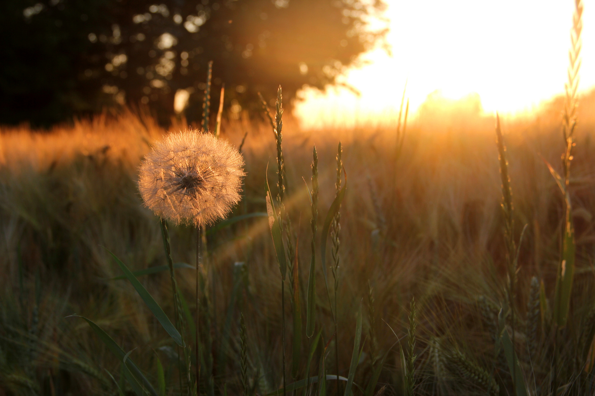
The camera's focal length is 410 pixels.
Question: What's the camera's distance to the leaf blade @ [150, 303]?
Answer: 0.288m

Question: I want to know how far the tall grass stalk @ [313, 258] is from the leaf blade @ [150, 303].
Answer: 0.120m

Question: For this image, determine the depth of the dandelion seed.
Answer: 0.308m

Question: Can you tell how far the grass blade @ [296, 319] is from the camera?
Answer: 0.284m

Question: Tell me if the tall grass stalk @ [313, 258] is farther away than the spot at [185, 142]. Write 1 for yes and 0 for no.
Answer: 0

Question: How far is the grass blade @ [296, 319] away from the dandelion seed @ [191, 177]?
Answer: 0.130m

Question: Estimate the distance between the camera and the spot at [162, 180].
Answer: 0.309m

